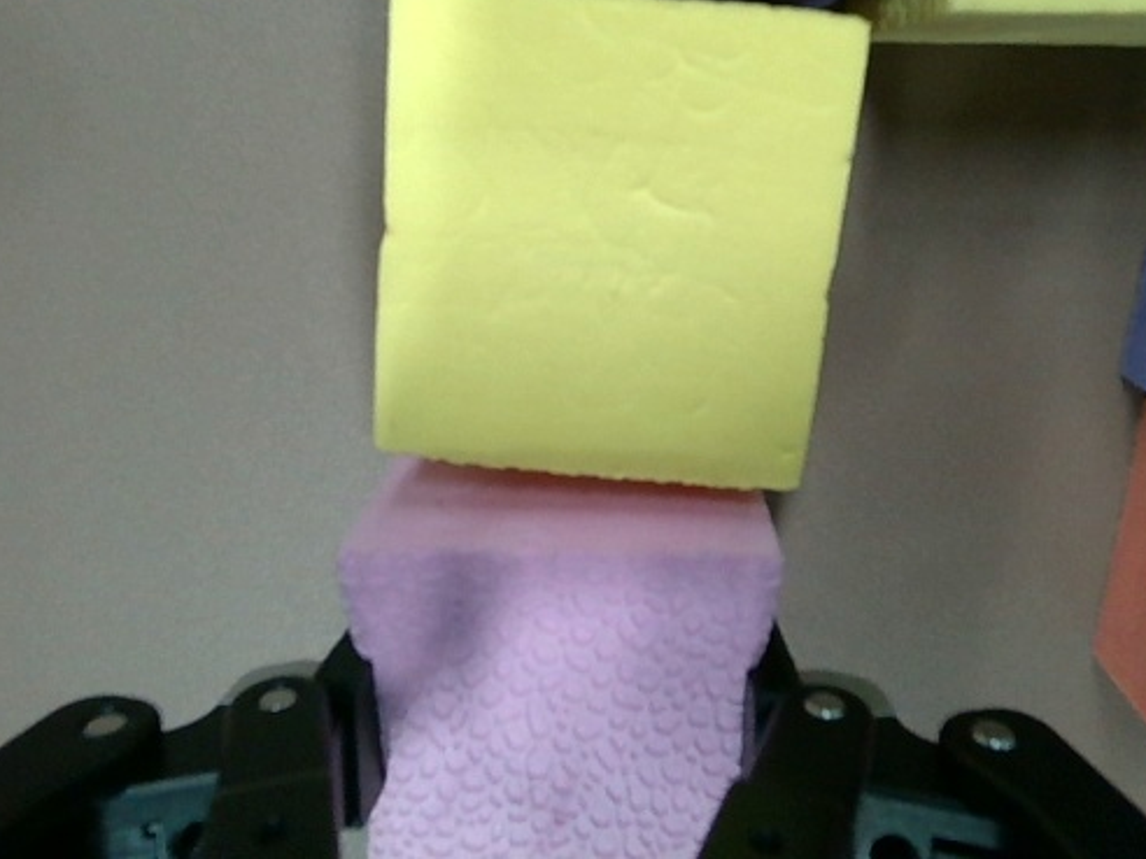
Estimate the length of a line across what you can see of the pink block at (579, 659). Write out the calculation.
Real span ~ 5.2 cm
Edge pixels: (371, 659), (755, 659)
Span in the image = 755 - 371 = 384 px
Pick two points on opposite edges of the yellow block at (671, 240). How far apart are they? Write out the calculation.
Real span ~ 5.7 cm
Edge pixels: (386, 212), (834, 256)
Span in the image = sqrt((834 - 386)**2 + (256 - 212)**2) = 450 px
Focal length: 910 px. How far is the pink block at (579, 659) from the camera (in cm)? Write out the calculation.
Distance from the camera = focal length * real span / span in the image = 910 * 5.2 / 384 = 12.3 cm
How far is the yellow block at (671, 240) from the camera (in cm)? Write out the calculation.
Distance from the camera = focal length * real span / span in the image = 910 * 5.7 / 450 = 11.5 cm
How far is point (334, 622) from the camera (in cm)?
19.2
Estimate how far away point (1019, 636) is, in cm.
19.1
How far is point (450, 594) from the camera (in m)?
0.118
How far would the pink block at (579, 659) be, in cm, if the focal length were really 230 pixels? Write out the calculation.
Distance from the camera = focal length * real span / span in the image = 230 * 5.2 / 384 = 3.1 cm
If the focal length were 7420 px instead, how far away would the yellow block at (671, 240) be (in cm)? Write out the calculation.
Distance from the camera = focal length * real span / span in the image = 7420 * 5.7 / 450 = 94.0 cm
